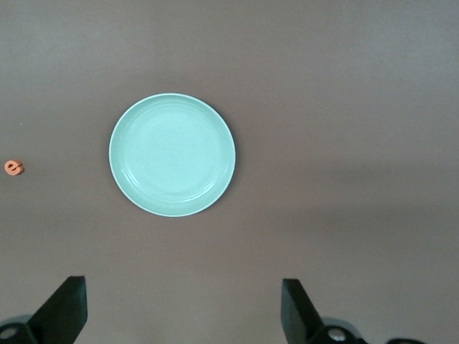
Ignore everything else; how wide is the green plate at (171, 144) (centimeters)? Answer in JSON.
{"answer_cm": 19.9}
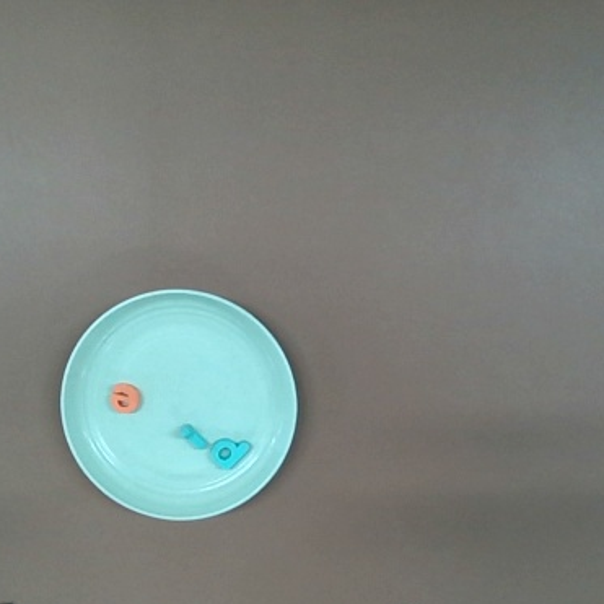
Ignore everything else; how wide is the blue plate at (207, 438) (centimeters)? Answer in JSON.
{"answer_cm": 19.8}
